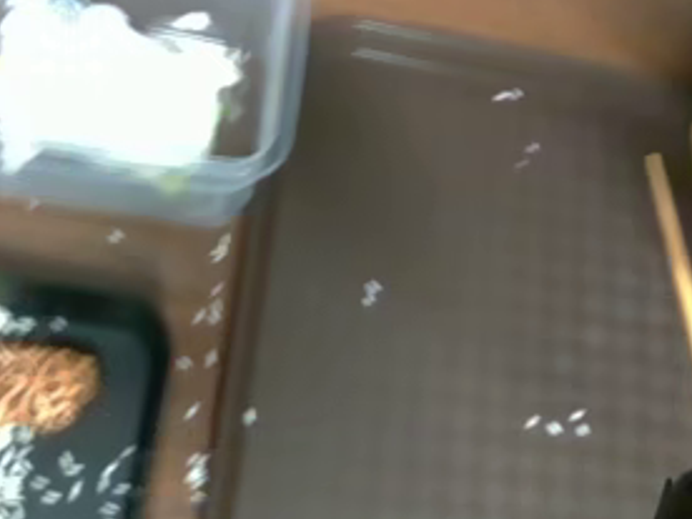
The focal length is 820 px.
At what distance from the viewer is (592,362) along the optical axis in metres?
0.444

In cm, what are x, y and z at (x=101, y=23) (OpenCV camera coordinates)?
(-12.2, -11.8, 39.3)

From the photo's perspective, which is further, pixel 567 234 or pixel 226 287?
pixel 567 234

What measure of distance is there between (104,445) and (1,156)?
141 millimetres

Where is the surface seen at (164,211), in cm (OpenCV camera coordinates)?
(-9.1, -2.4, 39.8)

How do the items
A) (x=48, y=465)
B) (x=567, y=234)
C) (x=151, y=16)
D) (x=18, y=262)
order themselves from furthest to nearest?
(x=567, y=234) → (x=151, y=16) → (x=18, y=262) → (x=48, y=465)

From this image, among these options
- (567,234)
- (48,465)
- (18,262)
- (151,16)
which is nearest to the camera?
(48,465)

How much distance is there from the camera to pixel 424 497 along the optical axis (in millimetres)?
404

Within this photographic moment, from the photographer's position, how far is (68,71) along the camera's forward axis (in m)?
0.391

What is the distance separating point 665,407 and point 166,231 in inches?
10.89

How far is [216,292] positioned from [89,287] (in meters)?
0.064

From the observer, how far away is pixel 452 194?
17.99 inches

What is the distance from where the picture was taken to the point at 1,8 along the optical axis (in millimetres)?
432

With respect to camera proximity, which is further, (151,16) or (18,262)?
(151,16)

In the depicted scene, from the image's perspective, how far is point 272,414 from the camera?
0.400 metres

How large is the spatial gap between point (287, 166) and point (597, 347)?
191 mm

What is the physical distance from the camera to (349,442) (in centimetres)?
40.4

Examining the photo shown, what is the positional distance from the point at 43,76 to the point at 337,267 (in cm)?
17.7

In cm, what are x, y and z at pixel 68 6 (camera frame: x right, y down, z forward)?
(-14.0, -12.7, 39.4)

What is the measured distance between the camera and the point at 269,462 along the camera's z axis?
0.393 meters

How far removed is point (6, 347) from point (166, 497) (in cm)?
10.2

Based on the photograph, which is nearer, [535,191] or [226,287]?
[226,287]

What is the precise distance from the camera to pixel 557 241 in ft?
1.512
